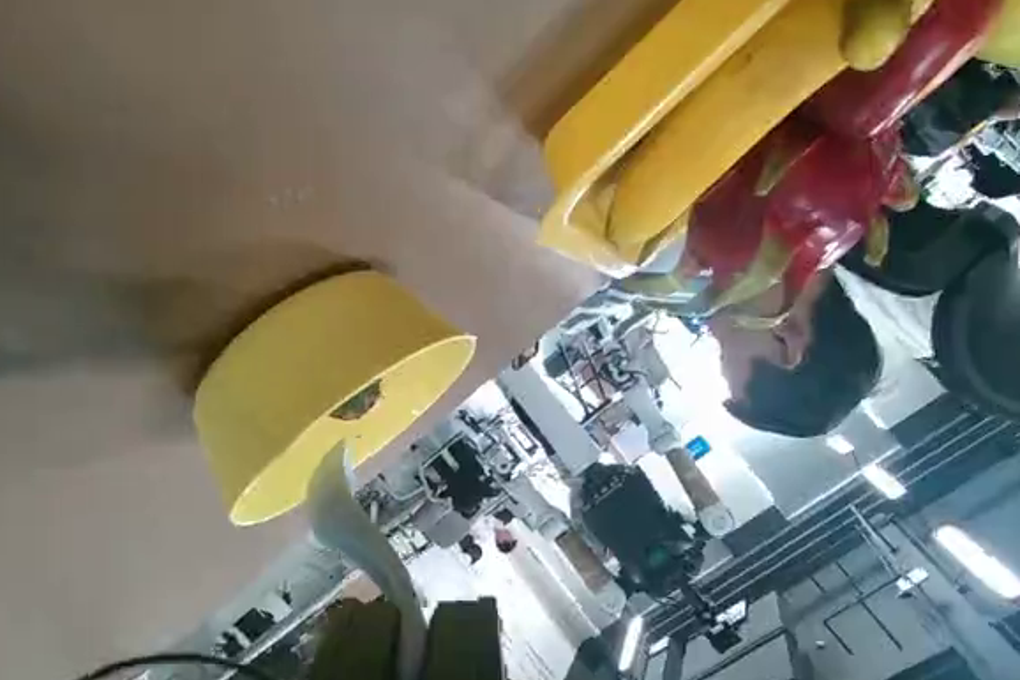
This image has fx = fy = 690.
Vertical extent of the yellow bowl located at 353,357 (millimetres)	49
